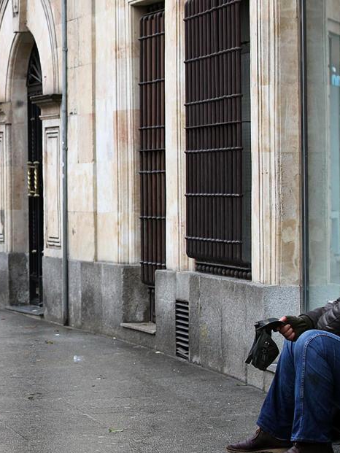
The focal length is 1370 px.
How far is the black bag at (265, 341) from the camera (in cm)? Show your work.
Opposite edges: (273, 318), (259, 369)
True size: about 28.5 cm
Apparent size = sqrt((273 - 259)^2 + (369 - 318)^2) = 53 px
Depth = focal length * true size / apparent size = 1370 * 28.5 / 53 = 736.7 cm
